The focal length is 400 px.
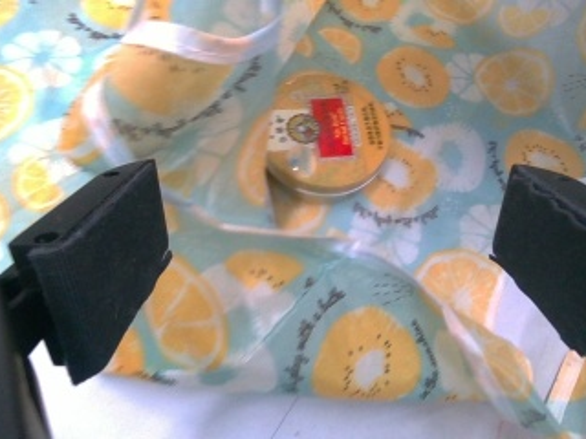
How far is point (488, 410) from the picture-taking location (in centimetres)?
18.6

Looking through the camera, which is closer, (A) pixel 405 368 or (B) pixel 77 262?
(B) pixel 77 262

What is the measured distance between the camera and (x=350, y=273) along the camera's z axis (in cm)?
15.7

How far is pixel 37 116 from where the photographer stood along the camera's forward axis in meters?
0.219

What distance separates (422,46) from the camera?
0.263m

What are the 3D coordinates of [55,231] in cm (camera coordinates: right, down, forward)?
(-4.0, 0.2, 6.8)

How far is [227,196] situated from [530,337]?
16.8 centimetres

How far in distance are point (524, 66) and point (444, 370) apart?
21.0cm

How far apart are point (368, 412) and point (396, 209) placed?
10.4cm

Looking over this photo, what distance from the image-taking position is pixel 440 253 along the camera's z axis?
210mm

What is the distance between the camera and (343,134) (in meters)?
0.207

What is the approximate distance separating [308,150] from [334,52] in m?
0.093

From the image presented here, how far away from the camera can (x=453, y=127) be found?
0.791ft

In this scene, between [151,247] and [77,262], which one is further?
[151,247]

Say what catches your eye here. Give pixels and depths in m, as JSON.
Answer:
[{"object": "round tin", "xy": [330, 134], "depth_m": 0.207}]

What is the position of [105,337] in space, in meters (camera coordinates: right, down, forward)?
(-0.035, 0.022, 0.076)

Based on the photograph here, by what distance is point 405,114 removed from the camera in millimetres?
243
